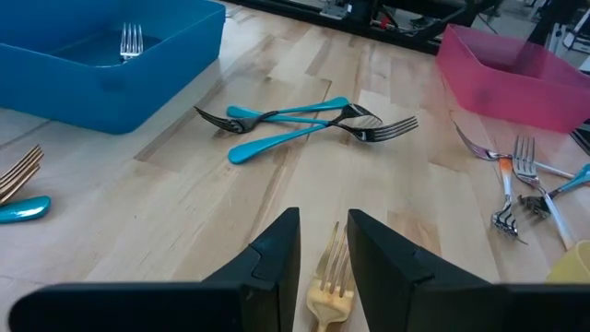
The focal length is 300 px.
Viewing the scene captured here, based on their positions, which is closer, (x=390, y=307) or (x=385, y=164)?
(x=390, y=307)

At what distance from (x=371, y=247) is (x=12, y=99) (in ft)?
1.09

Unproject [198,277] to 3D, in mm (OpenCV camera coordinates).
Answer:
(-61, 67, 184)

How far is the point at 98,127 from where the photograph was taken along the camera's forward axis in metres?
0.26

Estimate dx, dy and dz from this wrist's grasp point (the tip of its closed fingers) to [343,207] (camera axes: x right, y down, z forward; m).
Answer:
(0.028, 0.013, 0.141)

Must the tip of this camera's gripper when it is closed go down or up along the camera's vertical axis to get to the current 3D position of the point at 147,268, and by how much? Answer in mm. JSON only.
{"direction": "down", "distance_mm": 42}

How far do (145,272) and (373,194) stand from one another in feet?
0.62

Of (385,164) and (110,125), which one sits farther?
(385,164)

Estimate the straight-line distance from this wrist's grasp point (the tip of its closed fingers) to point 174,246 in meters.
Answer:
0.13

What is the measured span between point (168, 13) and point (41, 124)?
250mm

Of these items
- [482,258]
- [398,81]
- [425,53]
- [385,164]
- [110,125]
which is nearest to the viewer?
[482,258]

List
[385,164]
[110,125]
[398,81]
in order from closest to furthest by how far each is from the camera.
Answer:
[110,125] < [385,164] < [398,81]

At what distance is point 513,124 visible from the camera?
44.2 cm

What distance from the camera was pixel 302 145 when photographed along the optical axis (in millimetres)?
308

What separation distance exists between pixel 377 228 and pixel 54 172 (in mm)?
251

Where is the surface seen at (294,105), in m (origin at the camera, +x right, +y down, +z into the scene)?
(-0.004, -0.078, 0.370)

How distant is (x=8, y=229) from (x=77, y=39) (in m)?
0.32

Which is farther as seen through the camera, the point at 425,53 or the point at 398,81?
the point at 425,53

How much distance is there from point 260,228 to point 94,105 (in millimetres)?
172

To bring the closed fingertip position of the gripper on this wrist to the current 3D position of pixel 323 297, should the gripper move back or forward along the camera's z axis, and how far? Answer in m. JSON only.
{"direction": "forward", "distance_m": 0.073}

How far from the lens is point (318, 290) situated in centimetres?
18.7

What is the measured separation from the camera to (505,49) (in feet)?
1.96

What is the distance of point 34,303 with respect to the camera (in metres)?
0.04

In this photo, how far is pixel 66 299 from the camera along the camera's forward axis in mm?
35

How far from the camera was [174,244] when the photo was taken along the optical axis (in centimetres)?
19.7

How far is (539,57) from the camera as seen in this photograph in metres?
0.56

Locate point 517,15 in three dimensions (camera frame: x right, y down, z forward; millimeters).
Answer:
(453, -317, 608)
